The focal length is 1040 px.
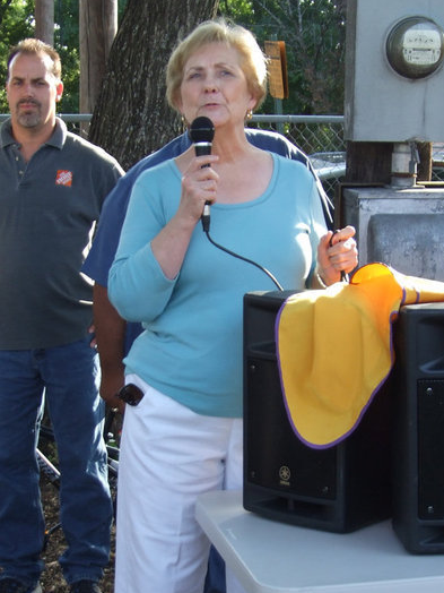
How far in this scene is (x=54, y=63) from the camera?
439 cm

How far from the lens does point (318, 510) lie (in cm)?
218

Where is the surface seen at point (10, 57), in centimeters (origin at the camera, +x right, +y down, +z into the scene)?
(-87, -99, 435)

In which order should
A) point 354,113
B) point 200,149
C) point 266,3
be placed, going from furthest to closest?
point 266,3
point 354,113
point 200,149

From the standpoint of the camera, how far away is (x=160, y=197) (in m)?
2.58

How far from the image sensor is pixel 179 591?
105 inches

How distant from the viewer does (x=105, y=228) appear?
10.4 ft

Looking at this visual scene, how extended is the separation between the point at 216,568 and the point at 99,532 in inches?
24.1

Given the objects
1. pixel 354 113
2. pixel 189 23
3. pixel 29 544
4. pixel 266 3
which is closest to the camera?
pixel 354 113

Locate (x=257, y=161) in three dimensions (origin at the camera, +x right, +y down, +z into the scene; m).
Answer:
(0.09, -0.35, 2.72)

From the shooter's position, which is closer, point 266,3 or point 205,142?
point 205,142

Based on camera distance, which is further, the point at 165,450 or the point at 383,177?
the point at 383,177

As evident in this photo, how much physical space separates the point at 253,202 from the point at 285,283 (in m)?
0.22

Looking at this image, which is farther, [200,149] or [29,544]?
[29,544]

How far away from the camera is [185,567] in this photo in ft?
8.75

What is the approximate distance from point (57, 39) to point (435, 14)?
75.8 ft

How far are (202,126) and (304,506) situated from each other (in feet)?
2.97

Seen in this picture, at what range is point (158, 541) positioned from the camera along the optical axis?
8.64 ft

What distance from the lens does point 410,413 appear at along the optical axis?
1977 mm

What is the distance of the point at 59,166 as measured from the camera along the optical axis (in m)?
4.16

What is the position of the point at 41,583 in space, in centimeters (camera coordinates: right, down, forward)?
(-78, 124, 445)

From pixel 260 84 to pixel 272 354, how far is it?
922mm

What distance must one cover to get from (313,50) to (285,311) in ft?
64.6
